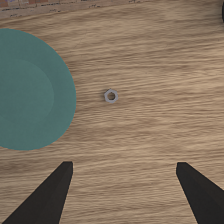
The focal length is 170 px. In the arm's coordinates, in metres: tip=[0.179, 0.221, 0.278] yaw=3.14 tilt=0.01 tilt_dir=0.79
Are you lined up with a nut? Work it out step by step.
Nut: pixel (110, 99)
Going straight down, the gripper lands at: (117, 100)
Gap right in the picture ≈ -0.015 m
Gap up in the picture ≈ 0.004 m
Picture right, in the arm's axes = (cos(yaw), sin(yaw)) = (cos(3.14), sin(3.14)) = (-1.000, 0.002)
Picture up, in the arm's axes = (-sin(yaw), cos(yaw)) = (-0.002, -1.000)
Move = gap right × picture right + gap up × picture up = -0.015 × (-1.000, 0.002) + 0.004 × (-0.002, -1.000) = (0.015, -0.004) m
New position = tip + move = (0.179, 0.221) + (0.015, -0.004) = (0.194, 0.217) m
Distance to move = √(0.015² + (-0.004)²) = 0.016 m
Lined up (within 0.02 m)? 0.016 < 0.02, so yes
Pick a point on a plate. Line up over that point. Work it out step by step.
Plate: pixel (17, 89)
Going straight down, the gripper lands at: (117, 100)
Gap right in the picture ≈ -0.201 m
Gap up in the picture ≈ 0.020 m
Picture right, in the arm's axes = (cos(yaw), sin(yaw)) = (cos(3.14), sin(3.14)) = (-1.000, 0.002)
Picture up, in the arm's axes = (-sin(yaw), cos(yaw)) = (-0.002, -1.000)
Move = gap right × picture right + gap up × picture up = -0.201 × (-1.000, 0.002) + 0.020 × (-0.002, -1.000) = (0.201, -0.020) m
New position = tip + move = (0.179, 0.221) + (0.201, -0.020) = (0.380, 0.201) m
Distance to move = √(0.201² + (-0.020)²) = 0.202 m
Already lined up (within 0.02 m)? 0.202 ≥ 0.02, so no
